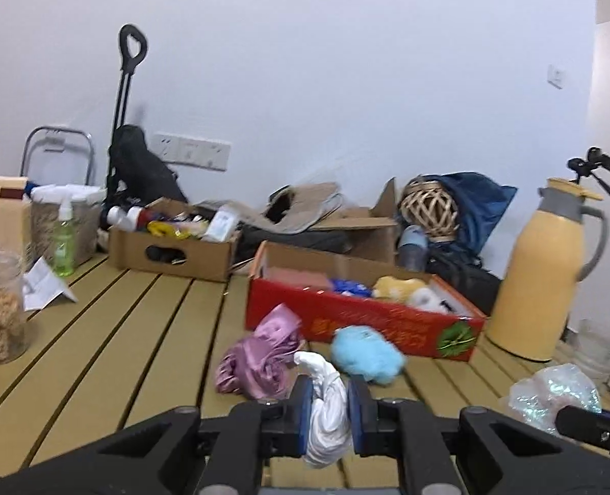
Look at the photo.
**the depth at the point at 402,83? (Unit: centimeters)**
Its depth is about 118.9 centimeters.

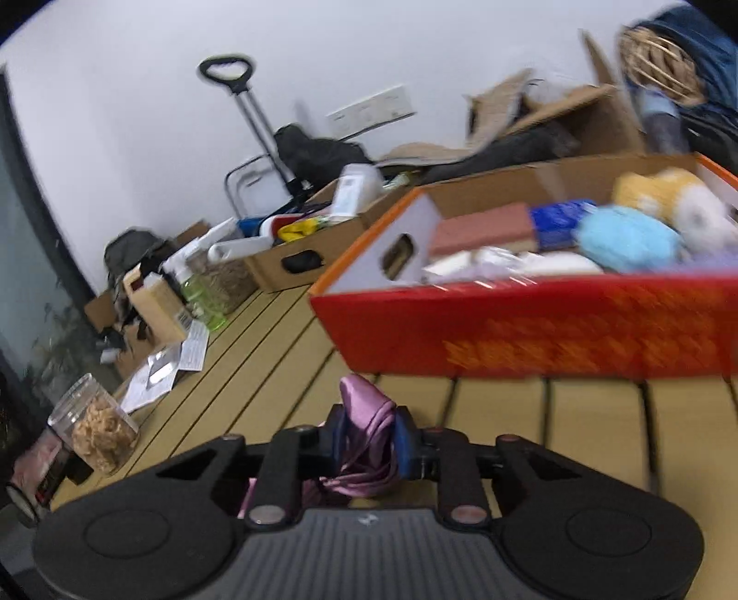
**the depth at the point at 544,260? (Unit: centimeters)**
Its depth is about 20.4 centimeters.

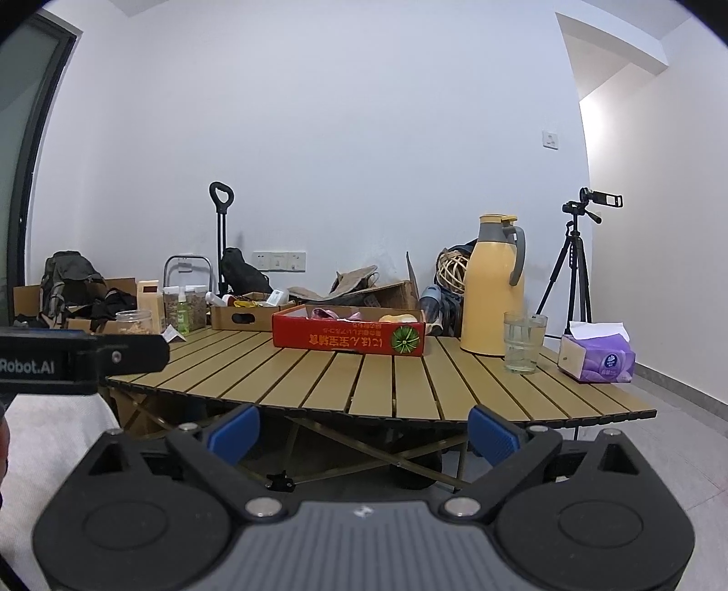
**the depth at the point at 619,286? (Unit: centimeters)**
Its depth is about 213.2 centimeters.

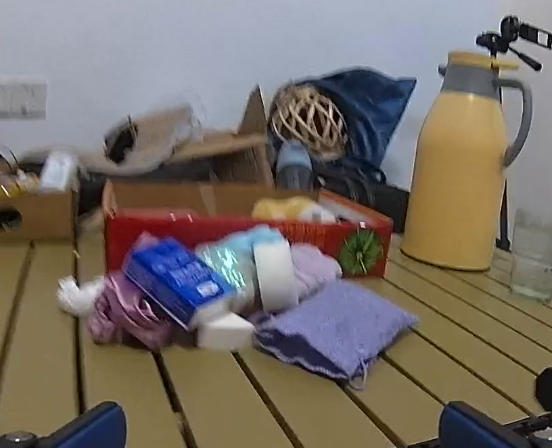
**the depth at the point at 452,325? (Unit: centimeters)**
Its depth is about 47.9 centimeters.

